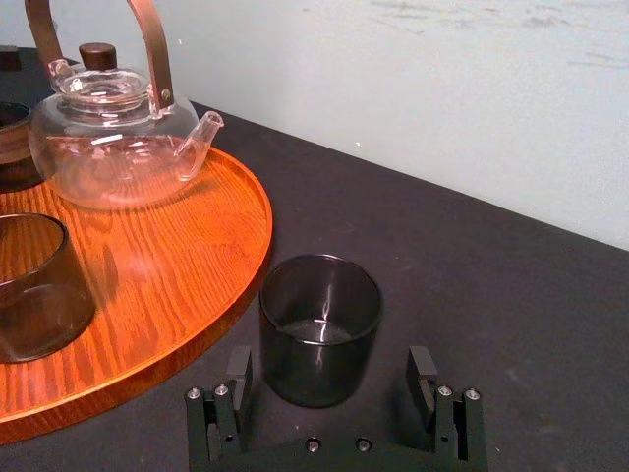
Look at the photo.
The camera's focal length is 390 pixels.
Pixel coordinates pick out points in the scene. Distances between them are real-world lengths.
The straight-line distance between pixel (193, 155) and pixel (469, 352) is 26.2 centimetres.
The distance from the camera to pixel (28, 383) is 20.8 centimetres.
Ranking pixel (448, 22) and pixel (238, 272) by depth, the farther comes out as pixel (448, 22).
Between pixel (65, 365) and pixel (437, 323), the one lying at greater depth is pixel (437, 323).
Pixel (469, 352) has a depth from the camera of 25.3 centimetres.
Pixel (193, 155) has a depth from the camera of 32.7 centimetres.
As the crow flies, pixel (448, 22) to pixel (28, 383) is 42.0 centimetres.
